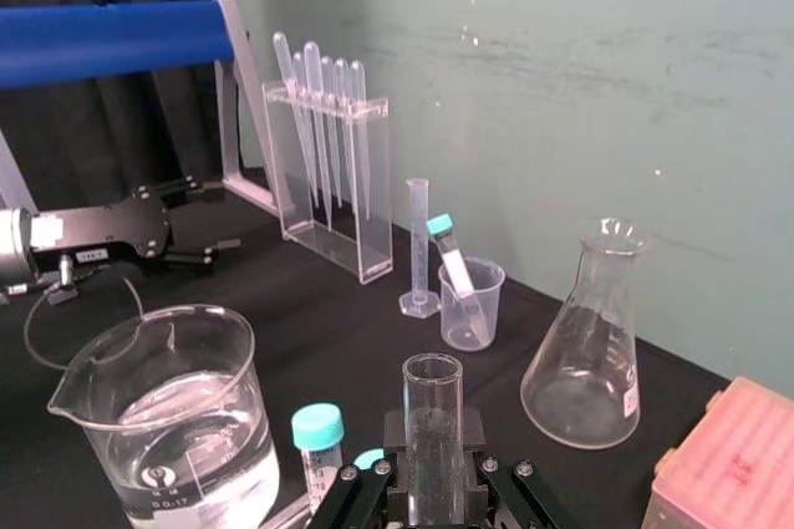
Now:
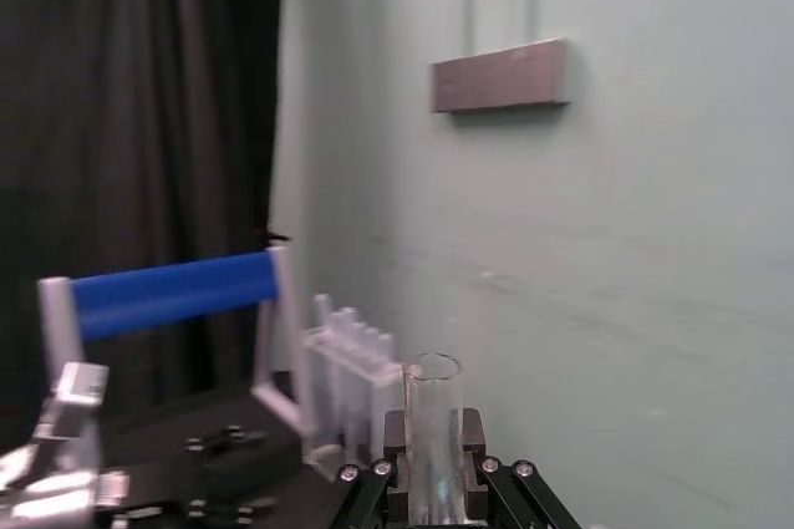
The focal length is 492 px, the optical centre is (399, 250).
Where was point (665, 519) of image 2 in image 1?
[652, 282]
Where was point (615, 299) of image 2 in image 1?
[623, 47]
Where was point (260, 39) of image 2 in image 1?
out of view
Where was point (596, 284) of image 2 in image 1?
[603, 32]
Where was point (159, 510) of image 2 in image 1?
[107, 254]
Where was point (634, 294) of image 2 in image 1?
[646, 37]
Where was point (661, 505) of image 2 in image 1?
[650, 269]
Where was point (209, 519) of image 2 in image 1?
[168, 257]
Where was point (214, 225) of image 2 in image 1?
out of view
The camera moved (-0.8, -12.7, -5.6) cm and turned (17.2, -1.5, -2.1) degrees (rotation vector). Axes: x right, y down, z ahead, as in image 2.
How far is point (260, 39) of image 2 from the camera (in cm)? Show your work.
Same point in image 1: out of view, so can't triangulate
Depth by eye ≈ 114.7 cm
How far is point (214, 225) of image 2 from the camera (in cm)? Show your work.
Same point in image 1: out of view, so can't triangulate
Depth by eye ≈ 96.9 cm
